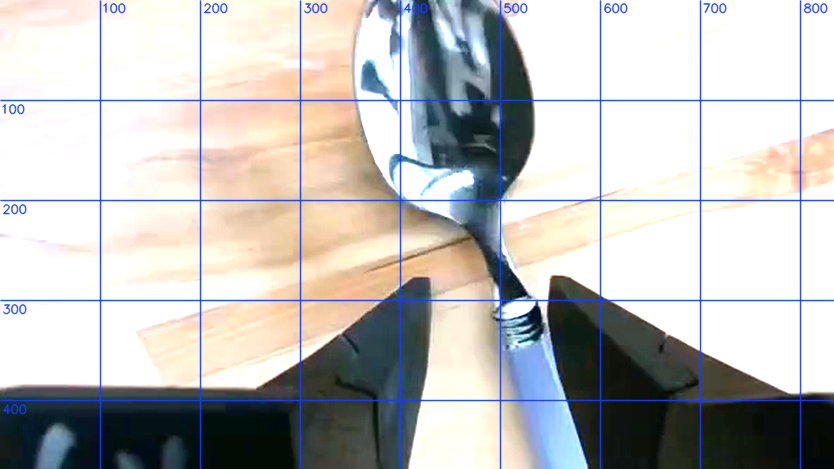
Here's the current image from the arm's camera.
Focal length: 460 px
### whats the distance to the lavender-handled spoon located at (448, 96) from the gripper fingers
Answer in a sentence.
Distance is 5.0cm.

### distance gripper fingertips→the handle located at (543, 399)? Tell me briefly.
About 2.7cm straight-line.

